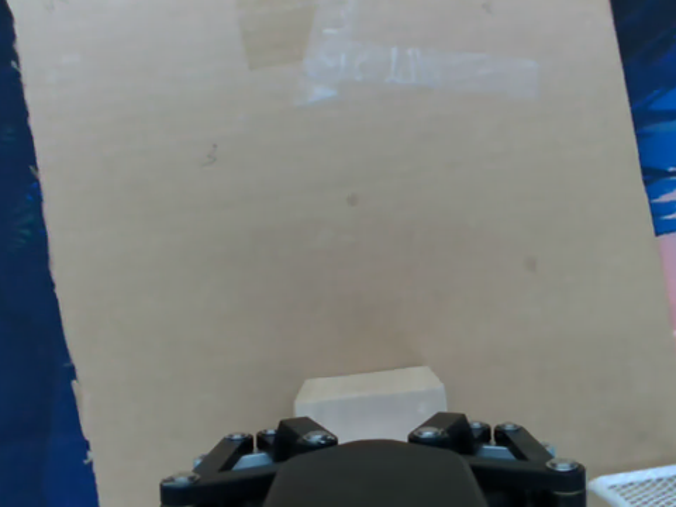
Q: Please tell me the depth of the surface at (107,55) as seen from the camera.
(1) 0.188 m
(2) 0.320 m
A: 2
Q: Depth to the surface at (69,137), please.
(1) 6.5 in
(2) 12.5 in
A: 2
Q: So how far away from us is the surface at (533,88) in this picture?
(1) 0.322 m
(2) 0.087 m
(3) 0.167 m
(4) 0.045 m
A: 1
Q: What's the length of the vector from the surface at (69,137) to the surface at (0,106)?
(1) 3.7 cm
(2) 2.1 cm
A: 1
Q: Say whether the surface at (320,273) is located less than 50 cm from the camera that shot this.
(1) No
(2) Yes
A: 2
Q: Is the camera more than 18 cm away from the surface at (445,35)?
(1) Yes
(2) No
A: 1
